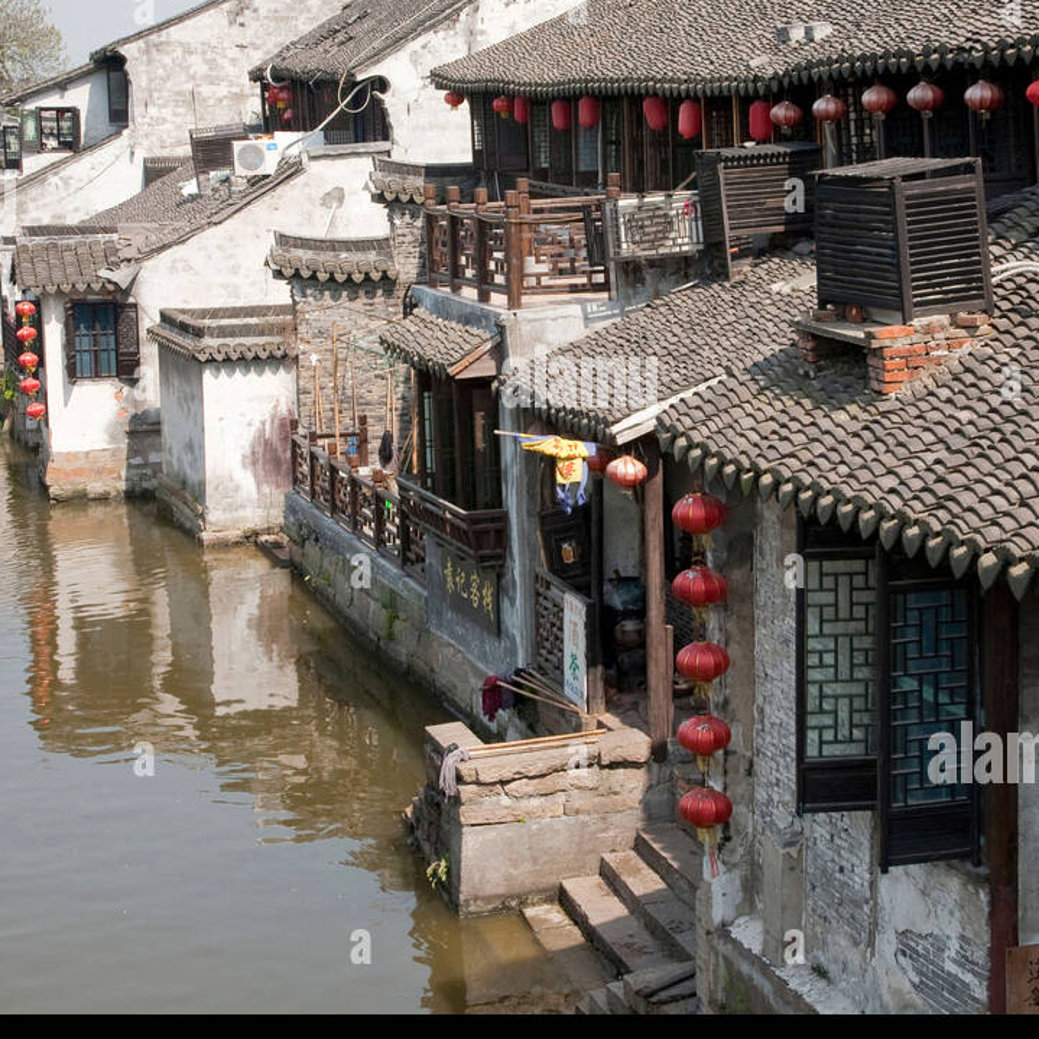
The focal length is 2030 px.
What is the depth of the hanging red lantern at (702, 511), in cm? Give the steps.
Opposite edges: (671, 514), (725, 514)
Physical size ≈ 33.7 cm
Apparent size = 725 - 671 = 54 px
Distance from the camera = focal length × physical size / apparent size = 2030 × 33.7 / 54 = 1266.9 cm
